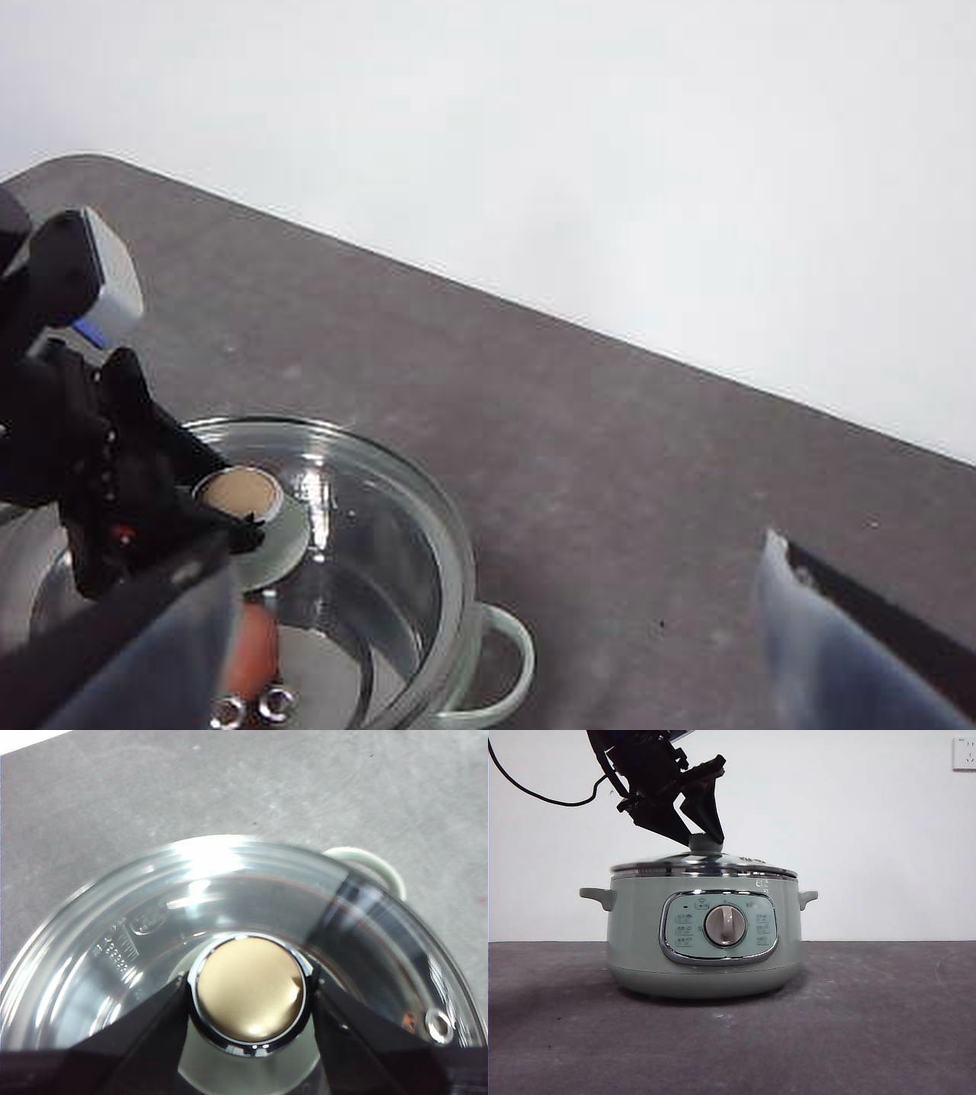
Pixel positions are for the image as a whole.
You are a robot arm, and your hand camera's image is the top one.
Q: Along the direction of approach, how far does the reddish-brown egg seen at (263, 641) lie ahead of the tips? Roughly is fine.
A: about 32 cm
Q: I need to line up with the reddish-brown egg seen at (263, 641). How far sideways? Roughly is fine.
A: left 12 cm
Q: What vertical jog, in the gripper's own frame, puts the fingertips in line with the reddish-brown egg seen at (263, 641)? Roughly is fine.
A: down 25 cm
